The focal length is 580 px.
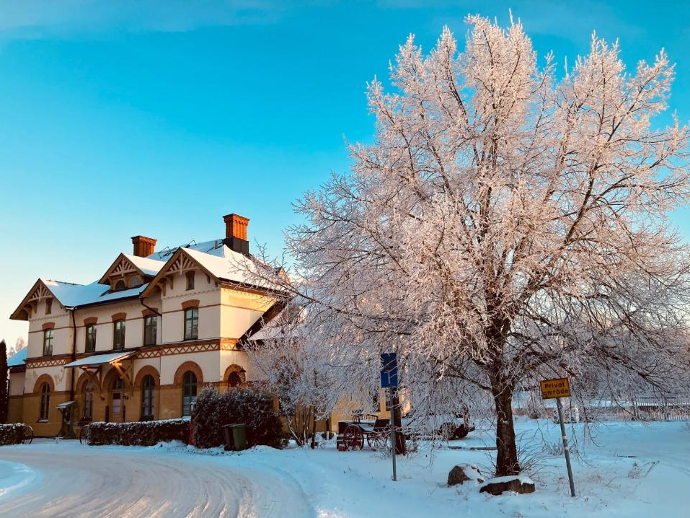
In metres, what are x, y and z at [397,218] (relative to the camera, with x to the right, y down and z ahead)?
(0.86, -0.65, 9.52)

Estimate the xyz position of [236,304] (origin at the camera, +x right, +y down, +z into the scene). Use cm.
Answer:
(-517, 219, 2778)

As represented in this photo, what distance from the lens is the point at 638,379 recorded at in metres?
9.60

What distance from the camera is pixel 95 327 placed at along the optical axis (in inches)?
1274

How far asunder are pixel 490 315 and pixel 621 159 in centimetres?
363

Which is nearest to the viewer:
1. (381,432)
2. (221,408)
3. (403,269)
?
(403,269)

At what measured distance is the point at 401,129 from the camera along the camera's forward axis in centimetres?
1067

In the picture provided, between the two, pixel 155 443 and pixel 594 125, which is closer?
pixel 594 125

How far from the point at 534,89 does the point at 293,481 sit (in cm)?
940

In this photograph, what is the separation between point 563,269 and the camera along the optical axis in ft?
29.8

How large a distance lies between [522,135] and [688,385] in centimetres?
506

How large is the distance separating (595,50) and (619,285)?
13.3 ft

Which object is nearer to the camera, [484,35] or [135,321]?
[484,35]

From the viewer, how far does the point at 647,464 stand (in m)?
13.1

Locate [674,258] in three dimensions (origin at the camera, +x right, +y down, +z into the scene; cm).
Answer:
(572, -1, 1008)

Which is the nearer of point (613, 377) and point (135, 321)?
point (613, 377)

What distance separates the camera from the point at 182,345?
27.8 metres

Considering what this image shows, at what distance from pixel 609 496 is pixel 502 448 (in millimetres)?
1775

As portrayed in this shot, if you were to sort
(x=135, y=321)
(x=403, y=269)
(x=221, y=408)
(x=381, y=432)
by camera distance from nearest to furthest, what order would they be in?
(x=403, y=269)
(x=381, y=432)
(x=221, y=408)
(x=135, y=321)

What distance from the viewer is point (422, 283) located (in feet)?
27.0

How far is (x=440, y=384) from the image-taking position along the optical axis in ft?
33.6

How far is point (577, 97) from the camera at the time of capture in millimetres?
10013

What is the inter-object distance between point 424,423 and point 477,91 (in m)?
6.10
